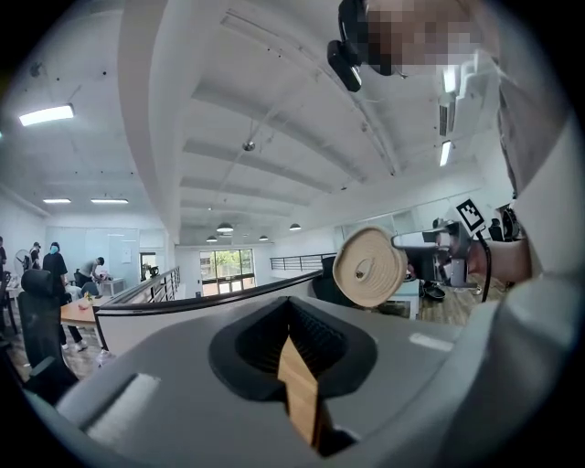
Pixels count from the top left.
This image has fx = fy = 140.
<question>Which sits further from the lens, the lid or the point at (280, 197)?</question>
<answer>point at (280, 197)</answer>
